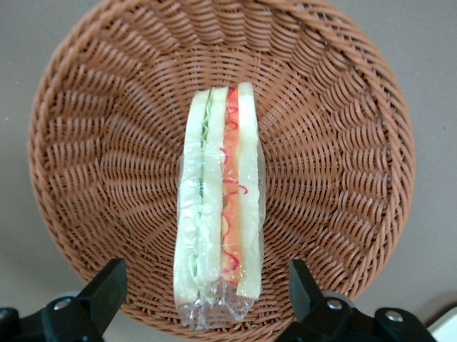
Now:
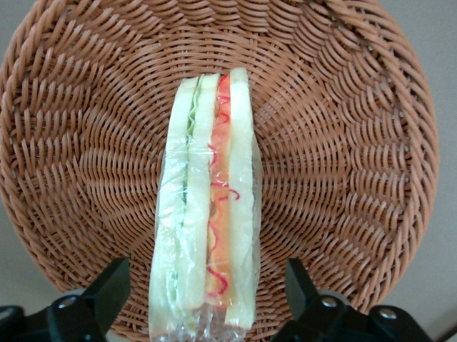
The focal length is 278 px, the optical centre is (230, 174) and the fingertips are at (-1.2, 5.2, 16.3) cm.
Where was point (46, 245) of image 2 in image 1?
[72, 237]
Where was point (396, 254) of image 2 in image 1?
[381, 243]
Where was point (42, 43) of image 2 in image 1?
[77, 60]
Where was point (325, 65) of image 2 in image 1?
[320, 80]
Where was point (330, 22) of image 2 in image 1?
[323, 46]
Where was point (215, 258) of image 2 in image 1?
[228, 241]
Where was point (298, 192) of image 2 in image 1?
[296, 191]
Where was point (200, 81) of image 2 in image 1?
[211, 93]
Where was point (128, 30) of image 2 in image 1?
[149, 48]
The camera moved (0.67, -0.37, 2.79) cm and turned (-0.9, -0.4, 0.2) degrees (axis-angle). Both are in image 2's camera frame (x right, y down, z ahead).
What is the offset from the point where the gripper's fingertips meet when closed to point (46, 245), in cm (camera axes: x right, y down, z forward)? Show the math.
Same point in image 1: (72, 237)
Lens distortion: small
With the camera's turn undone = (72, 237) rotated by (0.9, 0.4, -0.2) degrees = (75, 233)
Disparity in x = 75 - 46 = 29 px
Pixels from centre = 75 - 230 = -155 px
Depth = (focal length * move right - pixels from centre * move ahead) / disparity = (278 * 0.67 - (-155) * 2.79) / 29 = (186.26 - (-432.45)) / 29 = 618.71 / 29 = 21.3 cm
Right of the camera = (x - centre x) * depth / focal length = (46 - 230) * 21.3 / 278 = -14.1 cm
Down from the camera = (y - centre y) * depth / focal length = (245 - 174) * 21.3 / 278 = 5.4 cm
From the fingertips = (right, down, depth) - fingertips = (-14.1, 5.4, 21.3) - (-1.2, 5.2, 16.3) = (-12.9, 0.2, 5.0) cm
Is that point where the fingertips would close? no
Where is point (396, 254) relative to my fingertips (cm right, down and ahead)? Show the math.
Same point in image 1: (381, 243)
Lens distortion: small
With the camera's turn undone = (381, 243) rotated by (0.9, 0.4, -0.2) degrees = (383, 238)
Disparity in y = 238 - 254 = -16 px
Pixels from centre = 238 - 174 = 64 px
Depth = (focal length * move down - pixels from centre * move ahead) / disparity = (278 * (-0.37) - 64 * 2.79) / (-16) = (-102.86 - 178.56) / (-16) = -281.42 / (-16) = 17.6 cm
Right of the camera = (x - centre x) * depth / focal length = (396 - 230) * 17.6 / 278 = 10.5 cm
Down from the camera = (y - centre y) * depth / focal length = (254 - 174) * 17.6 / 278 = 5.1 cm
From the fingertips = (right, down, depth) - fingertips = (10.5, 5.1, 17.6) - (-1.2, 5.2, 16.3) = (11.7, -0.1, 1.3) cm
Is that point where the fingertips would close? no
